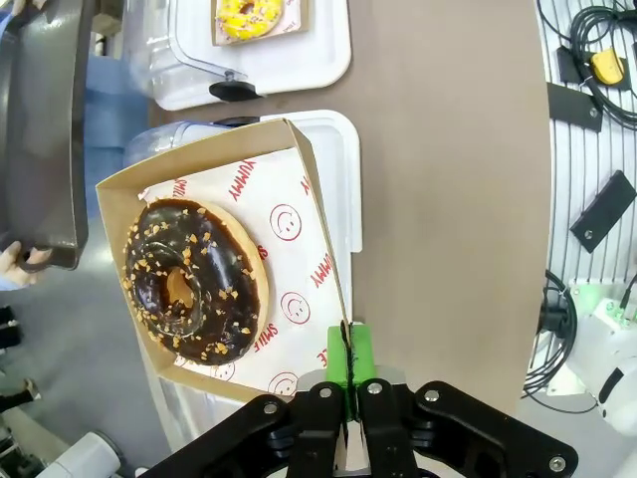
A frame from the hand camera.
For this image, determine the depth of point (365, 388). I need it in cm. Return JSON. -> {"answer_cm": 10.3}
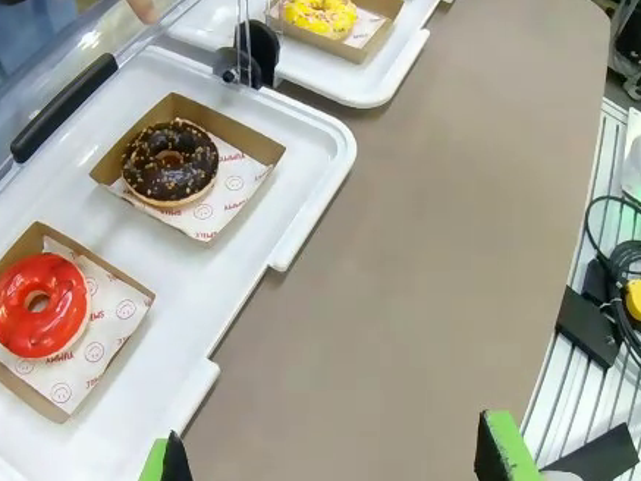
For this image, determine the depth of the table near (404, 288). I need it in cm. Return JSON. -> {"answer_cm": 52.3}
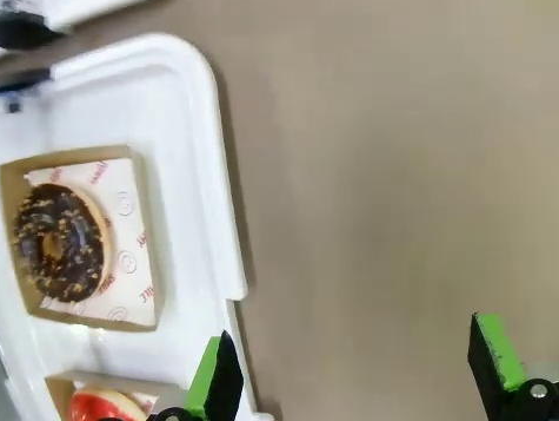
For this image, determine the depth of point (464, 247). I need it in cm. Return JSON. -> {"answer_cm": 28.8}
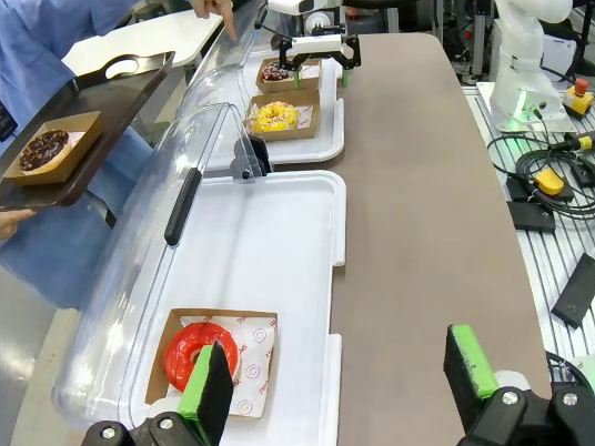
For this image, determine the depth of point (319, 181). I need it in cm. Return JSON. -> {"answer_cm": 63.2}
